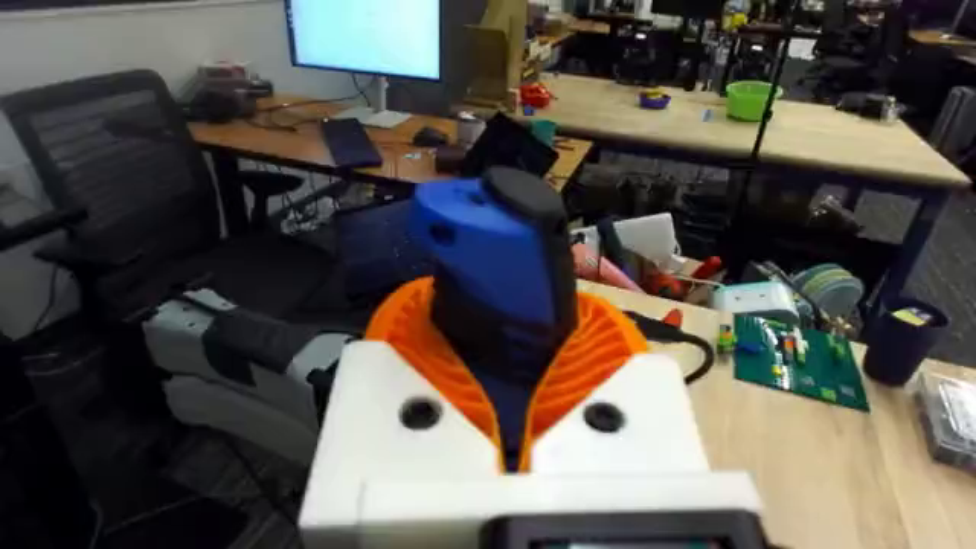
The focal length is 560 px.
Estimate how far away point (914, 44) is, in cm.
478.2
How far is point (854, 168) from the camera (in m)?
1.921
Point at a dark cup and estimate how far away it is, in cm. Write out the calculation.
Pixel: (900, 340)
Edges: (876, 379), (923, 302)
Span in the image = sqrt((923 - 876)**2 + (379 - 302)**2) = 90 px
Actual span ~ 11.9 cm
Distance = focal length * actual span / span in the image = 560 * 11.9 / 90 = 74.0 cm
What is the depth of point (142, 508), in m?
1.517
